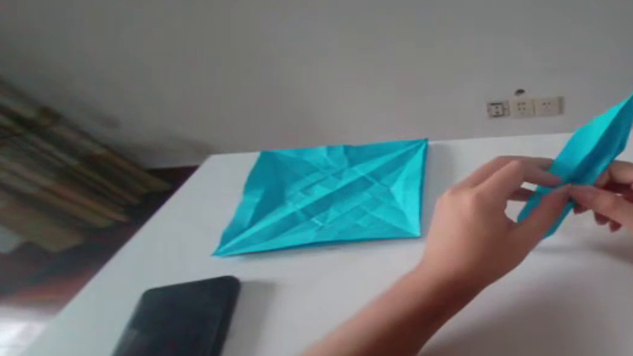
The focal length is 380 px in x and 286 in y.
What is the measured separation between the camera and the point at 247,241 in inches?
17.98

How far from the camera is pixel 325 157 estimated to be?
21.49 inches

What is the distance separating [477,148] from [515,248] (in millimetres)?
288

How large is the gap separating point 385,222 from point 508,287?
0.533ft

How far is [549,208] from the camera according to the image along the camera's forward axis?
23.2 centimetres

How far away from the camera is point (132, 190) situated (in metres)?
2.016

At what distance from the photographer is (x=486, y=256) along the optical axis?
0.747ft

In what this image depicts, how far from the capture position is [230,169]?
60.6 cm

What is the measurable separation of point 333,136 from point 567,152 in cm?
130.9

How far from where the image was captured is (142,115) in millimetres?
1738

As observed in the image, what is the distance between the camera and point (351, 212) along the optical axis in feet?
1.476

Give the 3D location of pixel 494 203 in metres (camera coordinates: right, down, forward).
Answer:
(0.104, 0.018, 0.228)

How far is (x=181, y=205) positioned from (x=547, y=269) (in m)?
0.438

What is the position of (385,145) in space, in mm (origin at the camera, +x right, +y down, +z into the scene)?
(83, -59, 536)

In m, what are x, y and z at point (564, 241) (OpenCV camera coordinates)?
(0.210, 0.073, 0.295)

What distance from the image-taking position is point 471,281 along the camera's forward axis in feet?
0.754
